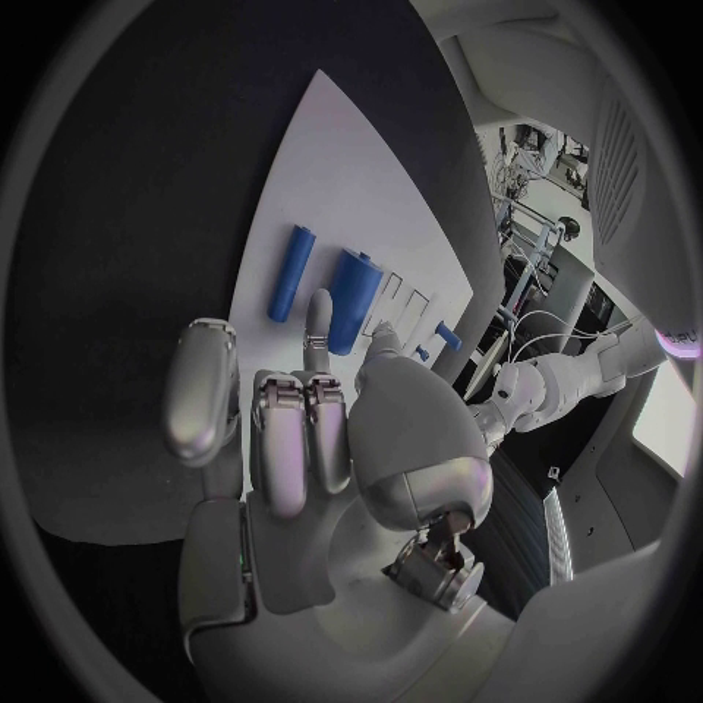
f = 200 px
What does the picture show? A silver-grey robot hand reaches over a white board with blue cylindrical pieces on a dark table.
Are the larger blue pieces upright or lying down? They are lying down on their sides.
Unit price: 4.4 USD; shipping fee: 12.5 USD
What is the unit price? 4.4 USD
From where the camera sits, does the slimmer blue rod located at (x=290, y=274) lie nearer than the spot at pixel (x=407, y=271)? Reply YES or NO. YES
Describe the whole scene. A wide-angle wrist camera looks along a metallic robot hand over a dark table. On the table is a white board holding blue cylindrical pieces of different sizes, with black outlines marked on it. Another robot arm, cables and equipment are visible on the right.
